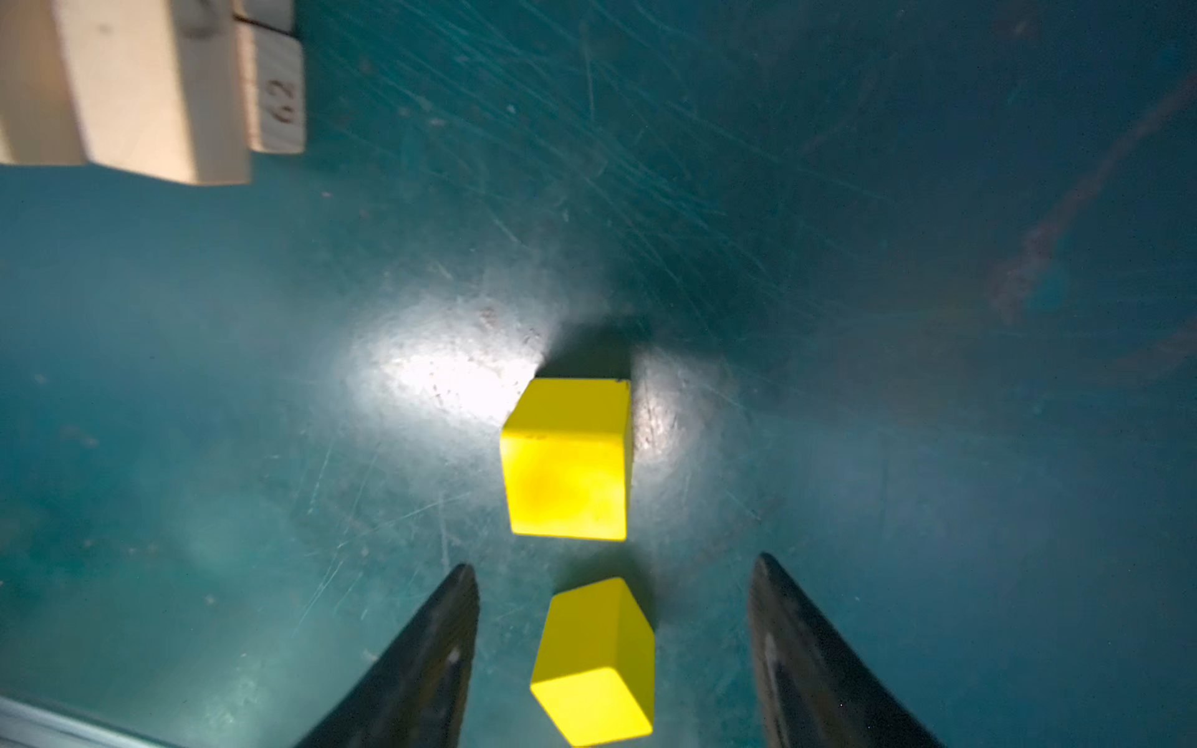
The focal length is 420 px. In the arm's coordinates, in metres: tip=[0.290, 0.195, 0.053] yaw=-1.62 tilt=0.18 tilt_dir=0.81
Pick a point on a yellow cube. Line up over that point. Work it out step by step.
Yellow cube: pixel (596, 668)
Spot straight below the gripper: (605, 533)
Error right in the image ≈ -0.003 m
Error up in the image ≈ -0.050 m
Image right, in the arm's axes = (cos(yaw), sin(yaw)) = (cos(-1.62), sin(-1.62)) = (-0.049, -0.999)
Image up, in the arm's axes = (-sin(yaw), cos(yaw)) = (0.999, -0.049)
Move = error right × image right + error up × image up = -0.003 × (-0.049, -0.999) + (-0.050) × (0.999, -0.049) = (-0.050, 0.005) m
Target = tip + move = (0.290, 0.195) + (-0.050, 0.005) = (0.240, 0.200) m
Distance to move = √((-0.050)² + 0.005²) = 0.050 m
Lined up before the move (within 0.02 m)? 0.050 ≥ 0.02, so no
